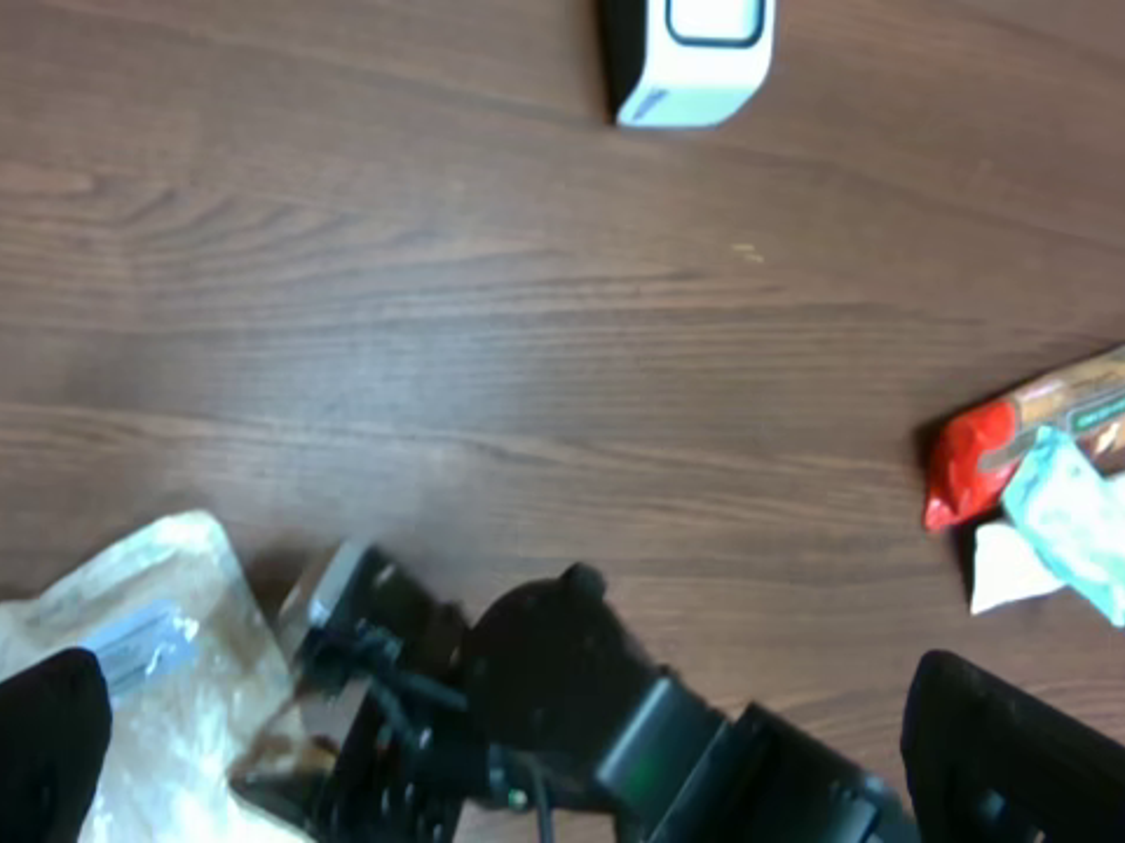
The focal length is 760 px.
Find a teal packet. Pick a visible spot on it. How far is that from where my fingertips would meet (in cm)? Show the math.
Where the fingertips would meet: pixel (487, 692), depth ≈ 9.5 cm
Teal packet: pixel (1065, 511), depth ≈ 54.3 cm
Ahead = object depth - fingertip depth = 54.3 - 9.5 = 44.8 cm
Right of the fingertips ≈ 41.2 cm
Down from the fingertips ≈ 3.0 cm
Distance = √(ahead² + right² + down²) = √(44.8² + 41.2² + 3.0²) = 60.9 cm
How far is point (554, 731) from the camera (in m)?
0.228
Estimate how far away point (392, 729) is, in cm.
31.5
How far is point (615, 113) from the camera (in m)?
0.498
